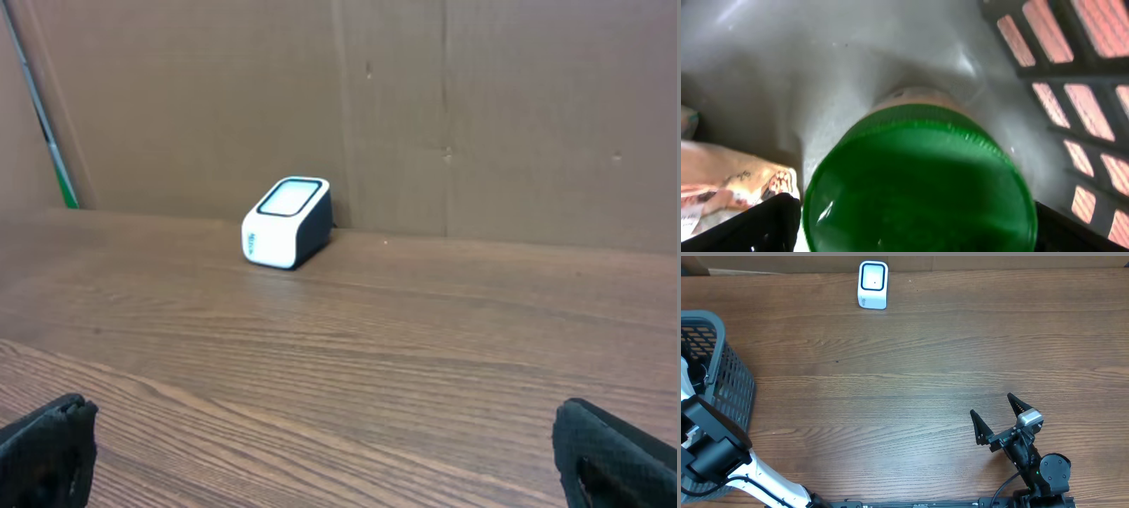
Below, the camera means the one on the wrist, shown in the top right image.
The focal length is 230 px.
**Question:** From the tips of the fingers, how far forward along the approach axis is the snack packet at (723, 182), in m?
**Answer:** Approximately 0.020 m.

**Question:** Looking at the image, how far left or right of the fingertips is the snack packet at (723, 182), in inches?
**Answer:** Best guess: 3.6 in left.

